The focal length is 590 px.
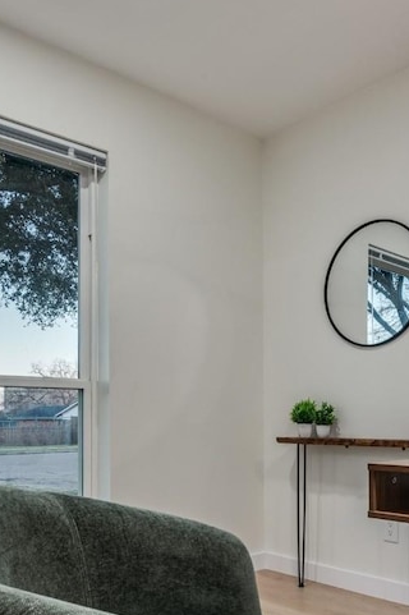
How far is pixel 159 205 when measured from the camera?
3223 millimetres

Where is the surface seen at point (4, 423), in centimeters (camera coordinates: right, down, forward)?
(-87, 53, 265)

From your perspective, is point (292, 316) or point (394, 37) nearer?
point (394, 37)

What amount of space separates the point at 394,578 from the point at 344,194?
198 centimetres

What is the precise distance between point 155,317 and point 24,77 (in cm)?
116

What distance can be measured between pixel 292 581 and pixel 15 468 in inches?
60.8

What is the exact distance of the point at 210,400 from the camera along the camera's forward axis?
3.21 meters

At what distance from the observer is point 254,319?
3.51 metres

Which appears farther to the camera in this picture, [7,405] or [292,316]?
[292,316]

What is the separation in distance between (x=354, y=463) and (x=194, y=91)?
2061 mm

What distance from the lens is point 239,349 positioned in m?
3.40

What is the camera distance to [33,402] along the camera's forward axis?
2.76 metres

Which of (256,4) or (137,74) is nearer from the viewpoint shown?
(256,4)

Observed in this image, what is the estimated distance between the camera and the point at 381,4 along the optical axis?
8.58ft

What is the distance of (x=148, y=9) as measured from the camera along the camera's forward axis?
2.73 metres

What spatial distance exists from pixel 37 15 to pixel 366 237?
1708 mm

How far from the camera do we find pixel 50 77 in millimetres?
2990

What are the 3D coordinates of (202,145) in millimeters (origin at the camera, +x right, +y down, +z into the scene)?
(8, -842, 3473)

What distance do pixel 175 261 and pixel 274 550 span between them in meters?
1.71

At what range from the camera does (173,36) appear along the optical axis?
2.89 metres

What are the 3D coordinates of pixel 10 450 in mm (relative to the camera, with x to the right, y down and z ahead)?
(-845, 642, 2634)
